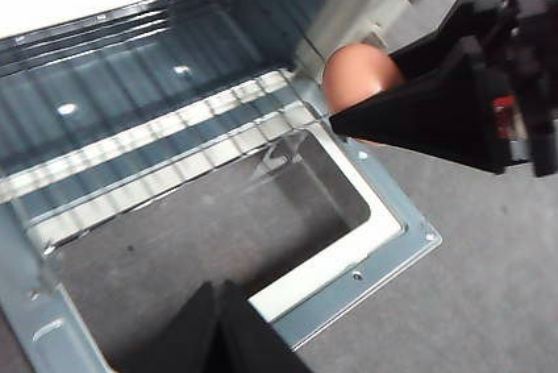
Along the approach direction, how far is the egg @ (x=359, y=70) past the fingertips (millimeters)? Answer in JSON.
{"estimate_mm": 227}
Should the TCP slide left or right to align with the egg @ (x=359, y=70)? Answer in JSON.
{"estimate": "right"}
